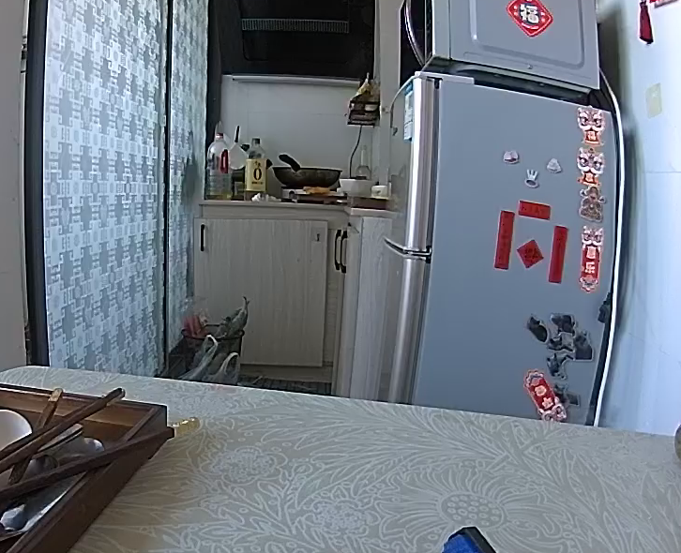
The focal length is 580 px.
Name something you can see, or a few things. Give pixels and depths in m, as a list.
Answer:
- fridge (500, 246): 0.984 m
- pale patterned cloth (303, 508): 0.341 m

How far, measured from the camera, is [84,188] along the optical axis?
1221 millimetres

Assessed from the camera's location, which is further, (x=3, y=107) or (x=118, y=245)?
(x=118, y=245)

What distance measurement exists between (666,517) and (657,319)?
25.21 inches

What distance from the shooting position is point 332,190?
2399mm

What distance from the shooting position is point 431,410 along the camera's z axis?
0.545m

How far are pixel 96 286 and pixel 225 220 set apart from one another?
3.304 ft

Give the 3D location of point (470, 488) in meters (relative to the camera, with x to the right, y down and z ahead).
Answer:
(0.098, 0.146, 0.387)

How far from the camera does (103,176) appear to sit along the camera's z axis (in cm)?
133.2

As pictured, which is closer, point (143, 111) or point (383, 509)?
point (383, 509)

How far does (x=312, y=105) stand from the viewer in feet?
8.782

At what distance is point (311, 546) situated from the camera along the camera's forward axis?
299mm

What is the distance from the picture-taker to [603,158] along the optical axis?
0.963 metres

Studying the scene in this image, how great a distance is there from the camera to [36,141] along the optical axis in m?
0.966

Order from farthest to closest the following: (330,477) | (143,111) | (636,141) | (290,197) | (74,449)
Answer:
(290,197) → (143,111) → (636,141) → (330,477) → (74,449)

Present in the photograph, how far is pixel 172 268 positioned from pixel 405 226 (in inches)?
48.84

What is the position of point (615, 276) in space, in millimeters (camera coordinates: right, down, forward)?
(517, -20, 990)

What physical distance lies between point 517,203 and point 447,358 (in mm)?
298
